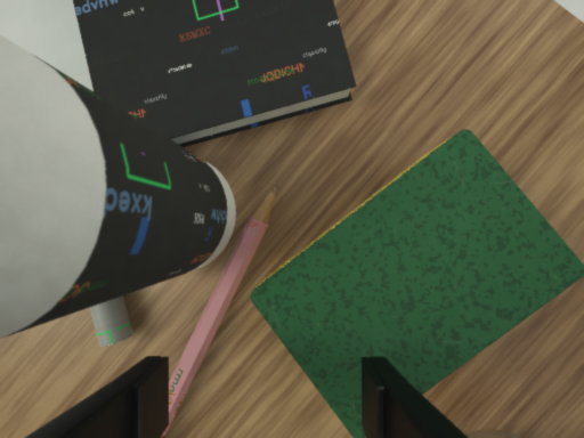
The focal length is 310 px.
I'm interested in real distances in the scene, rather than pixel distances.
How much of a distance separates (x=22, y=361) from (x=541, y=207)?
0.873 ft

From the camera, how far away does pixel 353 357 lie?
0.379ft

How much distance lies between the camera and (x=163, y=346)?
0.155 metres

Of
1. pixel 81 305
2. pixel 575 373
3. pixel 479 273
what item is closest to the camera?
pixel 81 305

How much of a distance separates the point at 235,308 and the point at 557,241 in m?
0.134

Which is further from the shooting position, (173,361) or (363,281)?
(173,361)

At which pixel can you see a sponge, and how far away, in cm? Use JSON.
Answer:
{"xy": [416, 276], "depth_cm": 11.5}

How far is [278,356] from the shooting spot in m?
0.151

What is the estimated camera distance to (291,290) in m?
0.118

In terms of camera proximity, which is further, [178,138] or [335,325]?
[178,138]

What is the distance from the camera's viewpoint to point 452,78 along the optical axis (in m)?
0.149

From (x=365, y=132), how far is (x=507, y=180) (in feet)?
0.208

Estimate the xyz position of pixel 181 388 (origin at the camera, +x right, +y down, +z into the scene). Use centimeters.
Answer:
(-5.1, 7.9, 14.5)

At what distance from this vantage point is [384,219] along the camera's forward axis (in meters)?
0.116

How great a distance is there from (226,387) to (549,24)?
23.1 cm

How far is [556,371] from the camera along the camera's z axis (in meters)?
0.142

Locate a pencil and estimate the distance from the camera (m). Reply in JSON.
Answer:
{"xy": [218, 305], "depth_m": 0.145}

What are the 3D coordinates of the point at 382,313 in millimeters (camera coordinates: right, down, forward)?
(34, 35, 115)

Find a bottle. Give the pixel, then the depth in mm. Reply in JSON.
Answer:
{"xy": [92, 199], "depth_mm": 55}

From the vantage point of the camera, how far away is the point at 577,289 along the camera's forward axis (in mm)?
142
